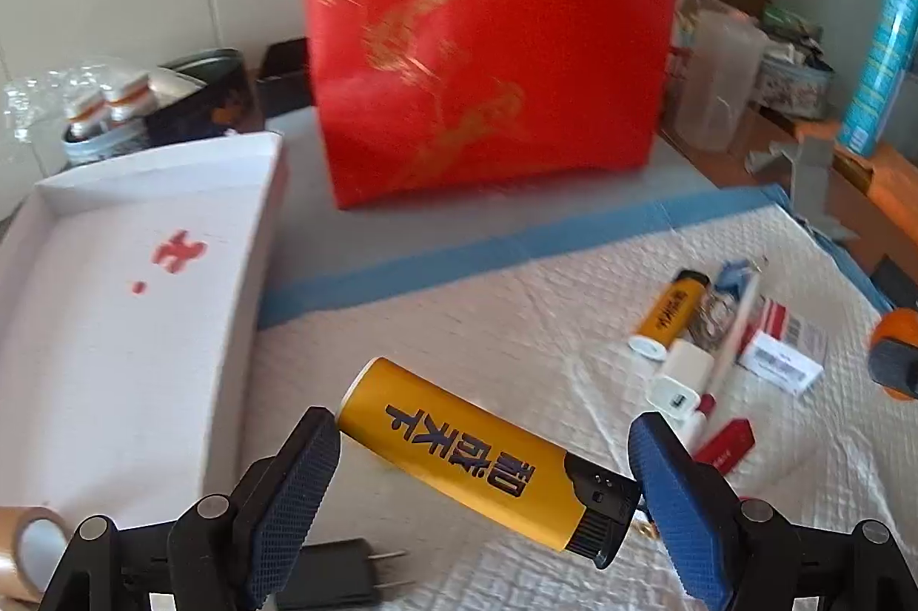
For a 5.7 centimetres opening, is the yellow lighter narrow enough? (Y/N)
Y
Which is farther from the spot the photo was taken from, the white box tray or the black plug?
the white box tray
Need depth of the yellow lighter from the camera.
about 10.3 centimetres
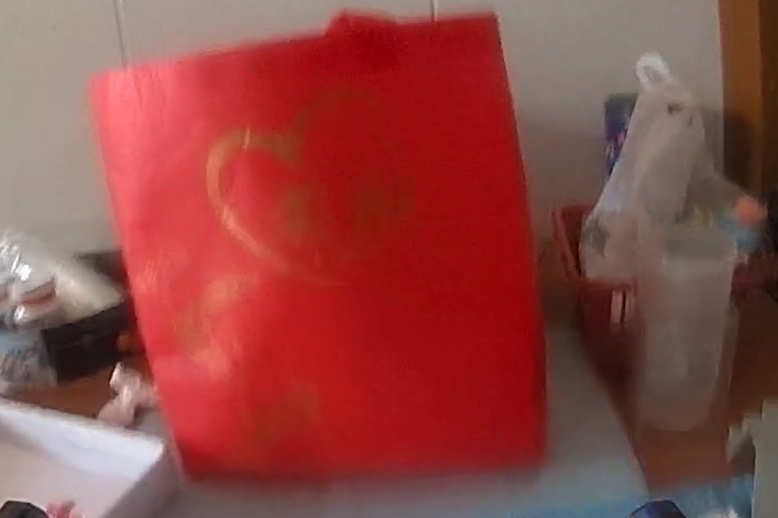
For a 10 centimetres opening, is the red bag narrow enough? (Y/N)
N
Need depth of the red bag from the camera.
about 36.8 centimetres
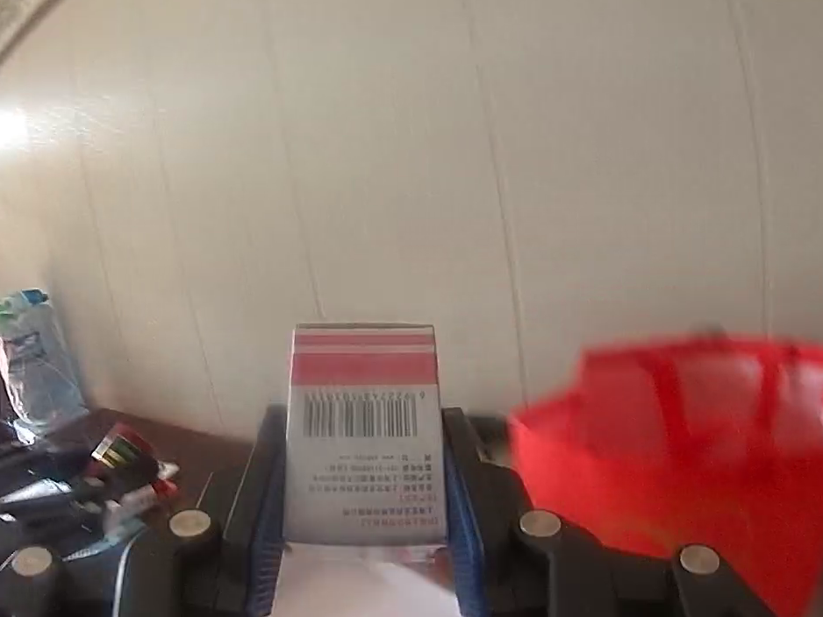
For a 1.6 centimetres opening, is the white box narrow enough? (Y/N)
N
Need depth of the white box from the camera.
about 11.1 centimetres
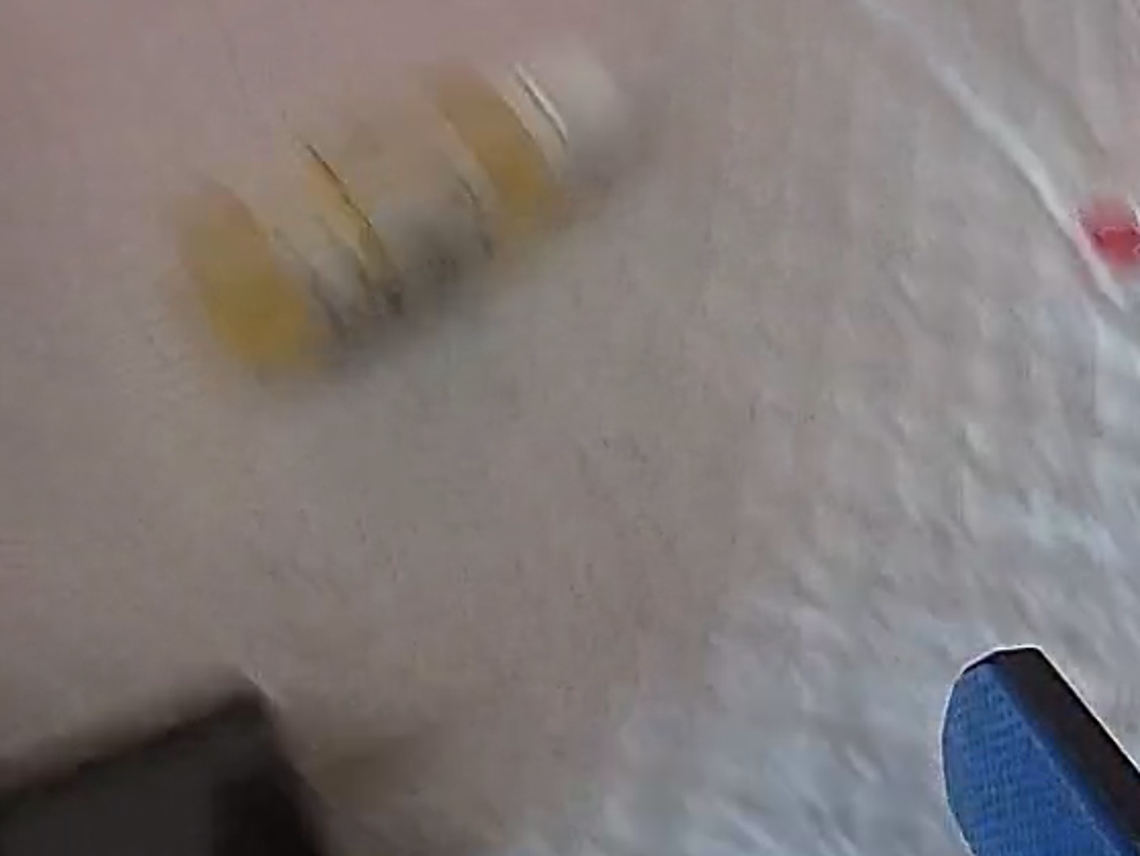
For a 4 centimetres opening, is the yellow bottle narrow enough? (Y/N)
Y
Need depth of the yellow bottle from the camera.
about 13.9 centimetres
